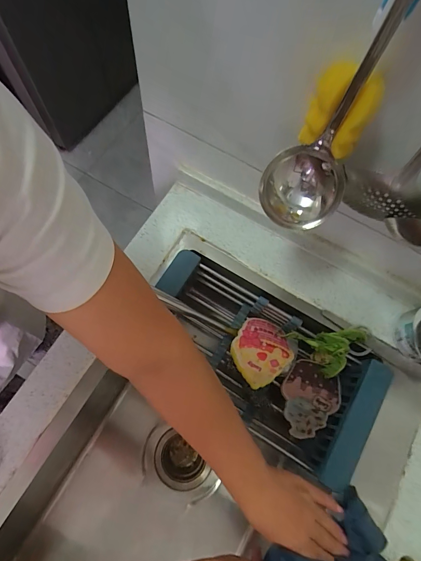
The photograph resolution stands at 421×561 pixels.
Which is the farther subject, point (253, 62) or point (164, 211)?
point (164, 211)

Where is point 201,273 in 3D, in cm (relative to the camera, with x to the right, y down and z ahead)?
(-1.7, -1.2, 55.9)

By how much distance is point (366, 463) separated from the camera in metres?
0.461

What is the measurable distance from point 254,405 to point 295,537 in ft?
0.550

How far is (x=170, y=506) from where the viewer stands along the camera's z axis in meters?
0.570

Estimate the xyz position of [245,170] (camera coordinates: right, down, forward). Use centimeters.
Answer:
(5.1, -16.2, 47.5)

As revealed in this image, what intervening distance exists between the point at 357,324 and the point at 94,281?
43.6 centimetres

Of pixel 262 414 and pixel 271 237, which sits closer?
pixel 262 414

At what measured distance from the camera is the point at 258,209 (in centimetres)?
52.5

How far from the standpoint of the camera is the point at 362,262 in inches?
19.86

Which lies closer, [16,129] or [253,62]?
[16,129]

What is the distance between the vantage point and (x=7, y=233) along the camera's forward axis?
0.563ft

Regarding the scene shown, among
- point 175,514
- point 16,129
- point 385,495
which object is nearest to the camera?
point 16,129

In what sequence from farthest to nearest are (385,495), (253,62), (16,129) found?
1. (385,495)
2. (253,62)
3. (16,129)

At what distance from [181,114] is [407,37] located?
0.917 ft

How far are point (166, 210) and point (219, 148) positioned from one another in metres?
0.142

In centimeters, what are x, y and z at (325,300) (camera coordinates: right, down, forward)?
(18.4, 3.3, 51.6)

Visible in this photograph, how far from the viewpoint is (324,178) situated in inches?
13.23

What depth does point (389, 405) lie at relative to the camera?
479 millimetres

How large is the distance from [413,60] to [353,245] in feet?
0.846

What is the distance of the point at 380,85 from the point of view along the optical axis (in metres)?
0.264

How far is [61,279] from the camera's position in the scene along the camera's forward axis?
19.9cm

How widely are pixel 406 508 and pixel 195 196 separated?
547 mm
